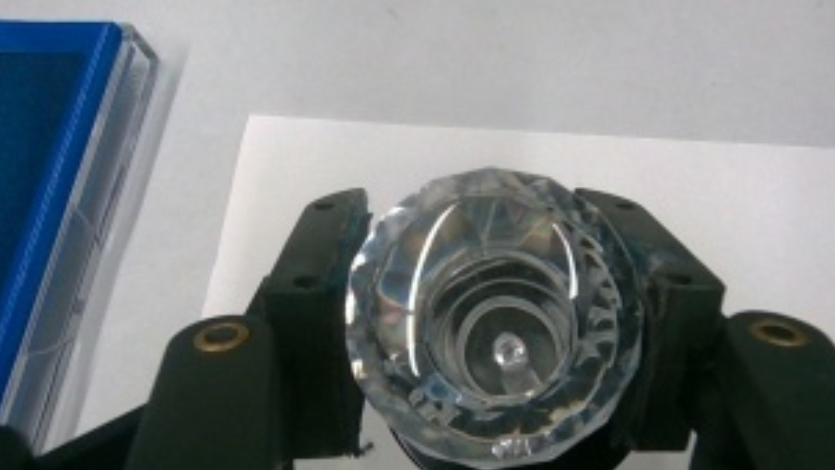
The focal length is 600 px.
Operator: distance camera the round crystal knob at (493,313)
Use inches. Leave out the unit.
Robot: 3.4
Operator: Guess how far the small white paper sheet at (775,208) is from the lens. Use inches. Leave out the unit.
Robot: 5.1
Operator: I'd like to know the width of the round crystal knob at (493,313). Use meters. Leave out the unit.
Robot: 0.041
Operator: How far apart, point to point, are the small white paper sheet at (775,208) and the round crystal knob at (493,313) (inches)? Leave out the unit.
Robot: 3.2
